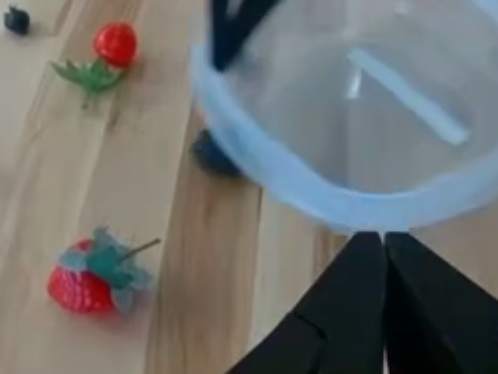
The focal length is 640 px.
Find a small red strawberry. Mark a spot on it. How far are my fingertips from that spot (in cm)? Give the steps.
Where the fingertips would meet: at (394, 266), depth ~ 11.0 cm
Small red strawberry: at (95, 285), depth ~ 27.4 cm
Forward = object depth - fingertip depth = 27.4 - 11.0 = 16.4 cm
Right of the fingertips ~ -11.3 cm
Down from the fingertips ~ 3.7 cm
Distance = sqrt(forward**2 + right**2 + down**2) = sqrt(16.4**2 + (-11.3)**2 + 3.7**2) = 20.3 cm
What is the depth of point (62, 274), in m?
0.277
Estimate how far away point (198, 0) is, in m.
0.416
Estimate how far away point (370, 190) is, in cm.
32.8
